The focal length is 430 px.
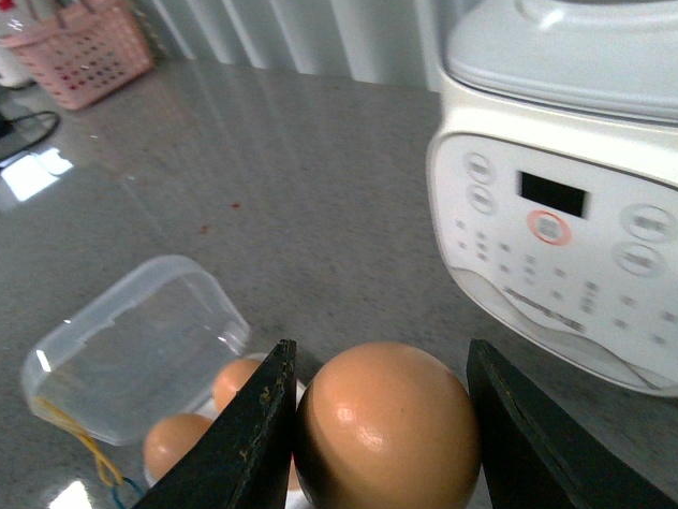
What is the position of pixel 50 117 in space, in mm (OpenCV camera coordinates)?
(-713, -339, 1050)

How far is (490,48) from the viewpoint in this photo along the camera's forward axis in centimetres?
18.5

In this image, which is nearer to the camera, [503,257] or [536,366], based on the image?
[503,257]

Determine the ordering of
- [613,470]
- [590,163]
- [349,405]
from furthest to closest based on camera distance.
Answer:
[590,163], [349,405], [613,470]

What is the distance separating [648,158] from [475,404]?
0.10m

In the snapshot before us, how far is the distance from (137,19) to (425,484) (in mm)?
1325

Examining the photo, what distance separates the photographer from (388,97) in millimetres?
579

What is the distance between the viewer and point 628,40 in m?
0.15

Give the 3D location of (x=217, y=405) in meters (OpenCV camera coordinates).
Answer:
(-0.074, 0.091, 0.257)

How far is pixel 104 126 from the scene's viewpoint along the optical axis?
0.90 m

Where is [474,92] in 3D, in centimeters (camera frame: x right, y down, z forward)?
(5.7, -6.8, 17.9)

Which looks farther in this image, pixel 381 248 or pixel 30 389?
pixel 381 248

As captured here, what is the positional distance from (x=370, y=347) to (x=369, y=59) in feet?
1.95

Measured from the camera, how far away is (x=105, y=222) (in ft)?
1.89

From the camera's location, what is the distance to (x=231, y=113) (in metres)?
0.72

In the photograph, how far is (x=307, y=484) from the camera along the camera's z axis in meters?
0.09

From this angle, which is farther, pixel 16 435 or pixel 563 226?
pixel 16 435

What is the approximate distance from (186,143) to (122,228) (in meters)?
0.20

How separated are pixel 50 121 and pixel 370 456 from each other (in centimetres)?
122.0

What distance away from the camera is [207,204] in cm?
52.7

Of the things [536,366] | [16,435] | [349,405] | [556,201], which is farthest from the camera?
[16,435]

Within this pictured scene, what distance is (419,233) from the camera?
373mm
